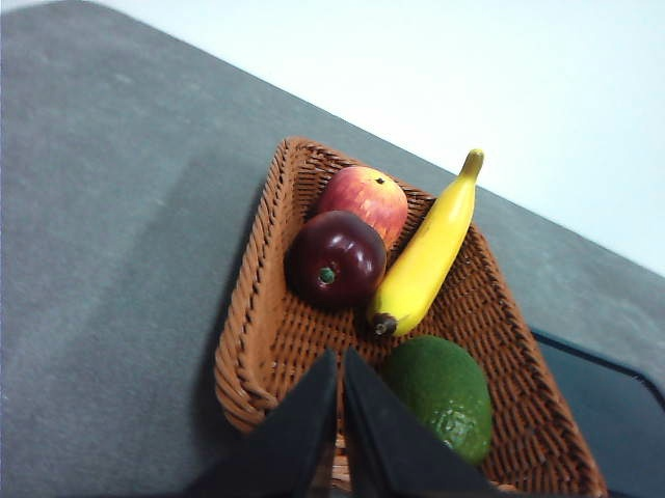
Q: Let me know if the yellow banana near (428, 254) or the dark purple round fruit near (335, 260) is nearer to the fingertips.
A: The dark purple round fruit.
Q: fingertips to the avocado near (446, 394), forward component along the approach axis only (inches)?
A: 3.5 inches from the fingertips.
Q: How far to go forward till I'm level with the red apple near (366, 200) (inches)?
A: Approximately 9.0 inches.
Q: Is the closest approach of the TCP's axis to the red apple near (366, 200) within 1.6 inches?
A: yes
Q: From the wrist camera, does the avocado near (446, 394) show up left or right of the gripper?
A: Confirmed: right.
